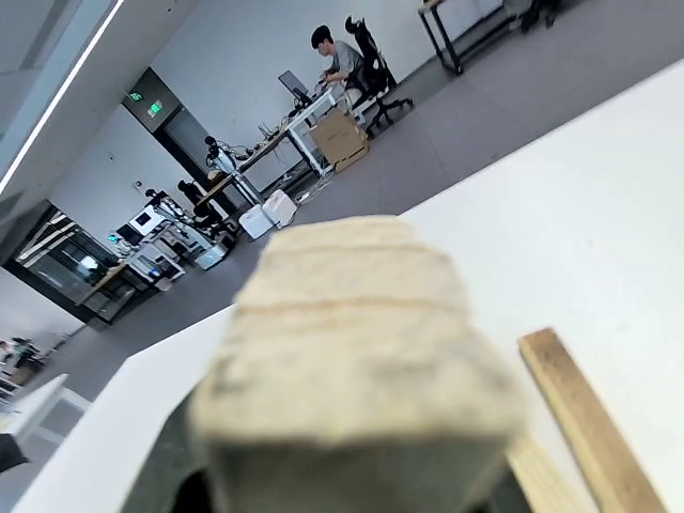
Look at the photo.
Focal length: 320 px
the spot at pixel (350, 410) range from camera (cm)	4.5
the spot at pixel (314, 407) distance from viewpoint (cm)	4.6
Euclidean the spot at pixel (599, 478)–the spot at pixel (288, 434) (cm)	20.0
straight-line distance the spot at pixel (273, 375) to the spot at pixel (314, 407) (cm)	0.9
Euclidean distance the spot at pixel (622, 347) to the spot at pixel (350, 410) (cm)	22.4
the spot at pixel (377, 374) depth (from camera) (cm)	4.9
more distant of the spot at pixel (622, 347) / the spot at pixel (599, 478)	spot at pixel (622, 347)
